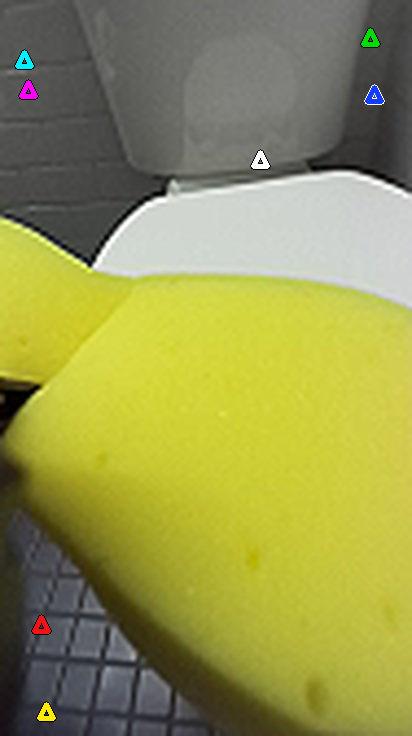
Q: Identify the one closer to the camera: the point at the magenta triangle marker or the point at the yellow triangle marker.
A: point at the yellow triangle marker
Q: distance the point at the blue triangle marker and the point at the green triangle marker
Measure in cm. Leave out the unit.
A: 8.1
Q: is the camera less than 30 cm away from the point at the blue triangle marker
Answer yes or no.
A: No.
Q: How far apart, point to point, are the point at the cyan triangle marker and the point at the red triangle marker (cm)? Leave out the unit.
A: 87.2
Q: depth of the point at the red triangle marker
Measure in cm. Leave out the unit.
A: 53.0
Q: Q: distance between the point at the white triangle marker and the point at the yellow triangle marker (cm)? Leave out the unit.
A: 79.4
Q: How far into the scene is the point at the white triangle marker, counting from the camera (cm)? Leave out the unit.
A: 57.7
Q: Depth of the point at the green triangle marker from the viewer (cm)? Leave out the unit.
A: 59.8
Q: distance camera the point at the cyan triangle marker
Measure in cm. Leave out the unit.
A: 62.5
